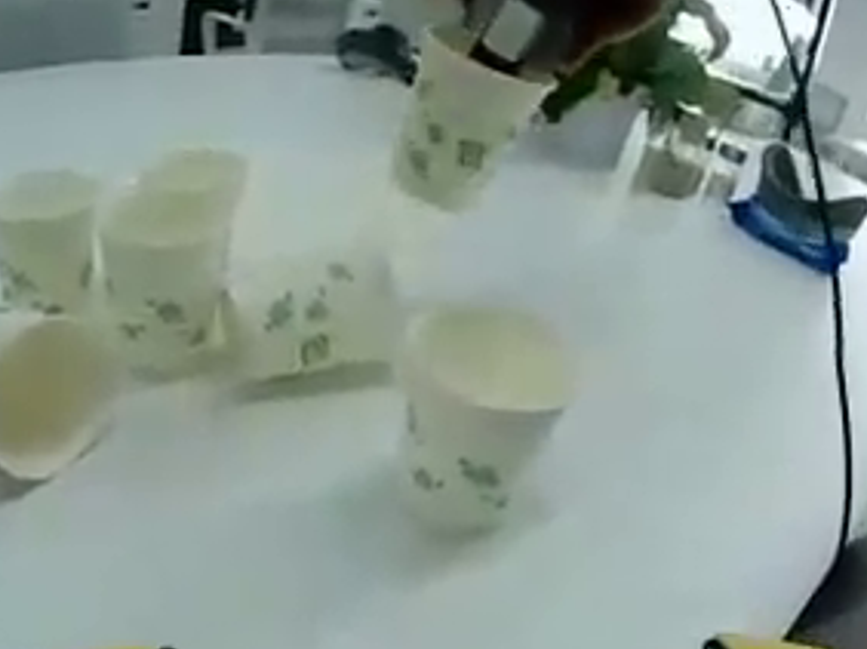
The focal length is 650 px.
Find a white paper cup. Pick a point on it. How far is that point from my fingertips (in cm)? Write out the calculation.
Where the fingertips would meet: at (424, 594), depth ≈ 12.4 cm
White paper cup: at (302, 318), depth ≈ 31.7 cm
Forward = object depth - fingertip depth = 31.7 - 12.4 = 19.3 cm
Right of the fingertips ≈ -6.4 cm
Down from the fingertips ≈ -6.3 cm
Distance = √(forward² + right² + down²) = √(19.3² + (-6.4)² + (-6.3)²) = 21.3 cm
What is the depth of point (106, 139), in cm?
61.7
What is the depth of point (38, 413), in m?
0.248
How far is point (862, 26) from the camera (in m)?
4.034
